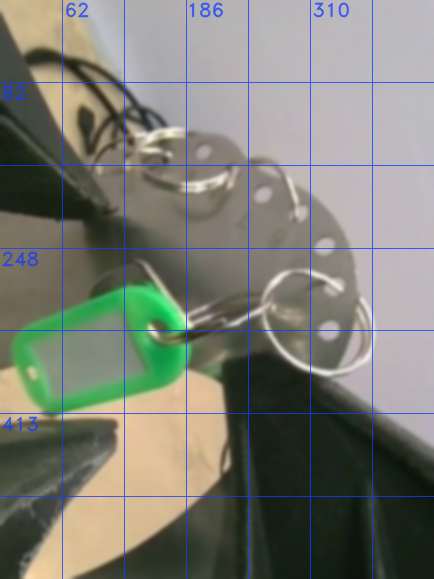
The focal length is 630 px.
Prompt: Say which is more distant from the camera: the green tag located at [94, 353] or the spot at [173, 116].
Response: the spot at [173, 116]

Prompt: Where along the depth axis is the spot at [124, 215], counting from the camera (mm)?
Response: 140 millimetres

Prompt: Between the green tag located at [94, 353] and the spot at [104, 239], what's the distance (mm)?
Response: 28 millimetres

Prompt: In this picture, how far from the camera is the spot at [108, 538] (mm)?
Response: 503 millimetres

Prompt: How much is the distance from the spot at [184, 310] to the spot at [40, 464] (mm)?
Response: 40 millimetres

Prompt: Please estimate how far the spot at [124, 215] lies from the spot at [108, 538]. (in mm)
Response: 432 millimetres

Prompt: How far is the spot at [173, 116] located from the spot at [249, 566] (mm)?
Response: 624 millimetres

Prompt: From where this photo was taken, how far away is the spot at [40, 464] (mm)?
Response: 105 millimetres

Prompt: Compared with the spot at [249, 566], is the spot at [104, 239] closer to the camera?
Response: nope

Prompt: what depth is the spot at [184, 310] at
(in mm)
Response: 124 millimetres

